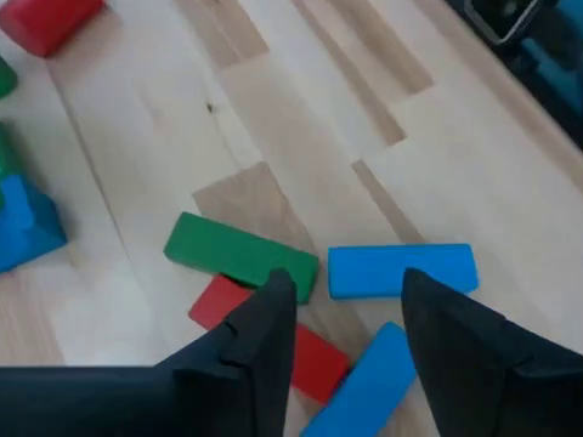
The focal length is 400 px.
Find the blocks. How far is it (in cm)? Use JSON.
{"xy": [243, 256], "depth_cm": 19.5}
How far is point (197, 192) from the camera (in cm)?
22.0
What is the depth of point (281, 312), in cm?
7.9
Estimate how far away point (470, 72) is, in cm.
27.2
